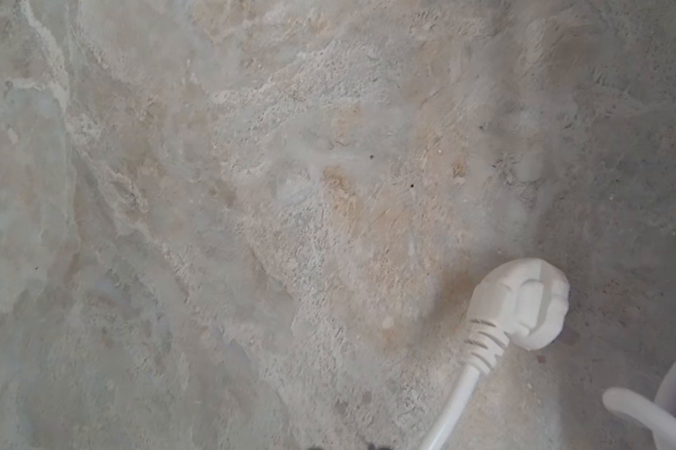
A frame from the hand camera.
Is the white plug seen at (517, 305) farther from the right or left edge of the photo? left
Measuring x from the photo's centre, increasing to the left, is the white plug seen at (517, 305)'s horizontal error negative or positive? negative
